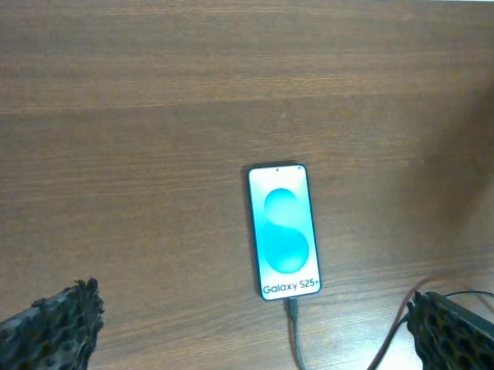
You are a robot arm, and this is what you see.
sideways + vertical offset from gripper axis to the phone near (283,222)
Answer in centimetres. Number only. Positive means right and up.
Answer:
+2.6, -14.6
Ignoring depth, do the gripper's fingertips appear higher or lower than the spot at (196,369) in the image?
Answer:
Higher
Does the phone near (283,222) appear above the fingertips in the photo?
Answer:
Yep
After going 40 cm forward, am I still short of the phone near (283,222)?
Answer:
Nope
